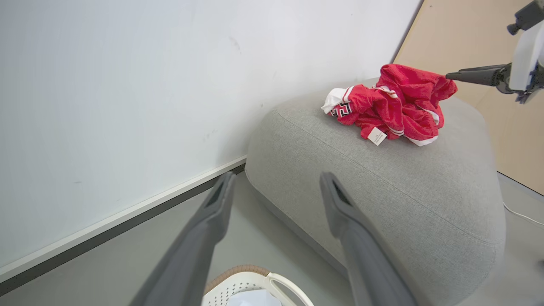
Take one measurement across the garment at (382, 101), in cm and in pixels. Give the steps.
Actual size: about 23.3 cm
Endpoints: (332, 89), (443, 116)
Apparent size = sqrt((443 - 332)^2 + (116 - 89)^2) = 114 px
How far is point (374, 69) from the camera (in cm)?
126.7
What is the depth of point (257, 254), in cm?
55.3
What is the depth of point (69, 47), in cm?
27.0
